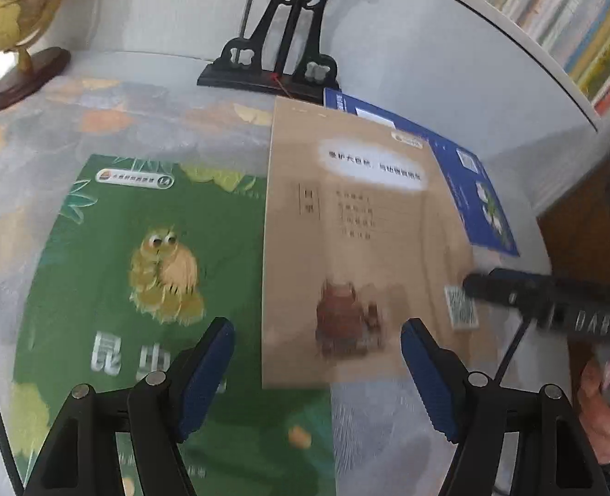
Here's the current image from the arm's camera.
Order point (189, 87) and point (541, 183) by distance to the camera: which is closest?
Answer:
point (189, 87)
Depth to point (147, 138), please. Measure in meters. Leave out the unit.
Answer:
0.162
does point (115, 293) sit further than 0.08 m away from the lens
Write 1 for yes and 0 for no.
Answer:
1
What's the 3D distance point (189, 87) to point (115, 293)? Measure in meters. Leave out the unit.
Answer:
0.191
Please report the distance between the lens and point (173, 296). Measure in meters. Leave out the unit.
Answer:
0.114
